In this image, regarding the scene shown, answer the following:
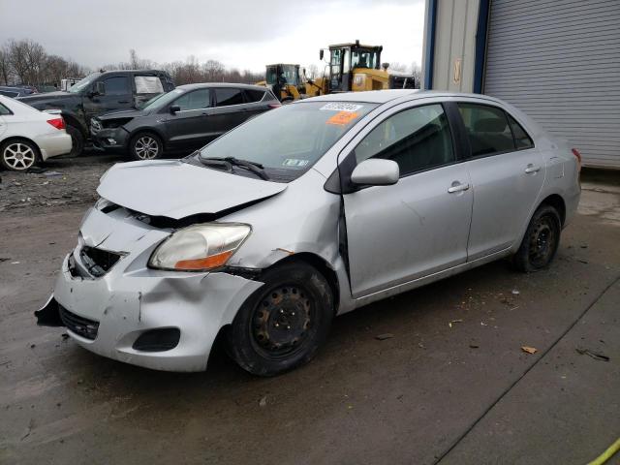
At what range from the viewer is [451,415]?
8.71 feet

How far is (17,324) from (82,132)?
358 inches

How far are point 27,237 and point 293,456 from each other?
187 inches

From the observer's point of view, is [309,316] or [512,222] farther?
[512,222]

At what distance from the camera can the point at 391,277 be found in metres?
3.40

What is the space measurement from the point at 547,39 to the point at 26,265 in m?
10.0

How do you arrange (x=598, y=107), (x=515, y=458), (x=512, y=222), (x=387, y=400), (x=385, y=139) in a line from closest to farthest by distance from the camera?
(x=515, y=458) < (x=387, y=400) < (x=385, y=139) < (x=512, y=222) < (x=598, y=107)

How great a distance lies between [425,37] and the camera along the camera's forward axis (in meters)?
11.1

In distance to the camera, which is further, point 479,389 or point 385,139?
point 385,139

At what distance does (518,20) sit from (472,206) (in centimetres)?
840

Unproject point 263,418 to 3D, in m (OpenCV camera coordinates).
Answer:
(-0.24, 0.97, 2.63)

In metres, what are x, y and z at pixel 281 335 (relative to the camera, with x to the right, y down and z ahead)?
(-0.17, 0.60, 2.95)

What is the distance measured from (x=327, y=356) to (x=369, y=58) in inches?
736

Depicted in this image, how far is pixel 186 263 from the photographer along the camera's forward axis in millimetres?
2582

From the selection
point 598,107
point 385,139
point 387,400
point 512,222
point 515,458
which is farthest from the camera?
point 598,107

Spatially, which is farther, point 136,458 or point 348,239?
point 348,239

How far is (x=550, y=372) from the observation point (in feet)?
10.0

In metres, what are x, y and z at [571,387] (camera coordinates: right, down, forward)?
(1.49, 0.89, 2.90)

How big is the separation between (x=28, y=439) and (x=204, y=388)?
89cm

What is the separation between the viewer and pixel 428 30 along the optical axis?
1102cm

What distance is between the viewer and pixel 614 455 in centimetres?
236

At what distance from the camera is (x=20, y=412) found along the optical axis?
8.75 feet

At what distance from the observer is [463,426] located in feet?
8.41
